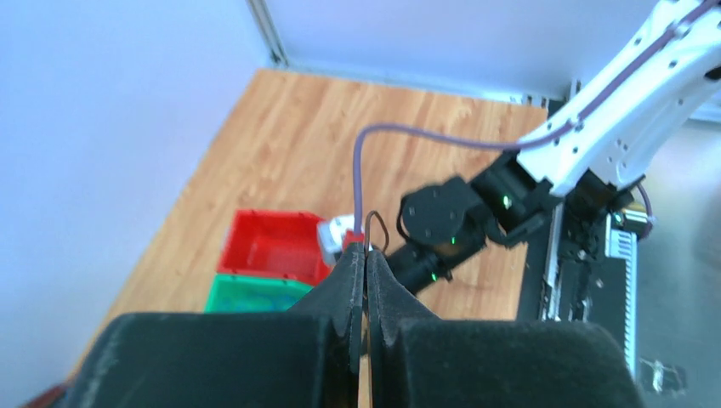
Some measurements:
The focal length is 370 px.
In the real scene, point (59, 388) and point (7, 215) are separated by 31.9 centimetres, point to point.
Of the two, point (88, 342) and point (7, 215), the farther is point (88, 342).
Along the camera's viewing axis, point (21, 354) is 55.8 centimetres out.
